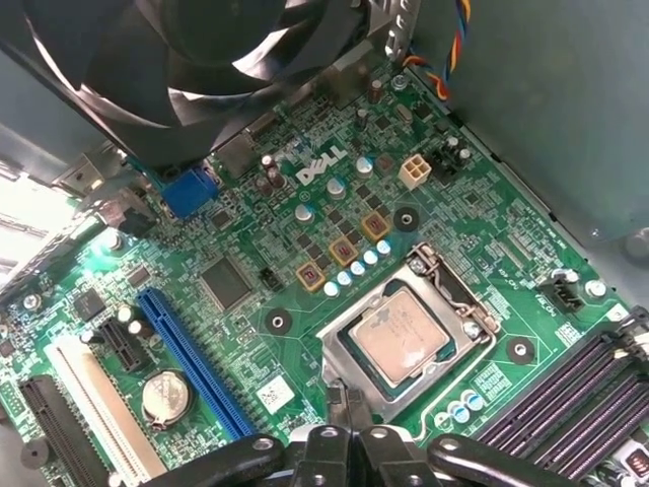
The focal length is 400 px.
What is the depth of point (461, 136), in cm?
18.7
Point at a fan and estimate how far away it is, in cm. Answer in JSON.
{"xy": [203, 61], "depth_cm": 10.2}
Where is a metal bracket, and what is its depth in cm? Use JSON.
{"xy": [446, 294], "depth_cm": 17.0}
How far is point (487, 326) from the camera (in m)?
0.167
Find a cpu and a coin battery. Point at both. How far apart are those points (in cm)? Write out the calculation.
Cpu: pixel (404, 336), depth ≈ 16.4 cm
Coin battery: pixel (165, 396), depth ≈ 16.3 cm
Gap across the image ≈ 10.1 cm
Depth gap = 16.4 − 16.3 = 0.1 cm
Distance = √(gap across the image² + depth gap²) = √(10.1² + 0.1²) = 10.1 cm
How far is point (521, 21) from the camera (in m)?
0.133
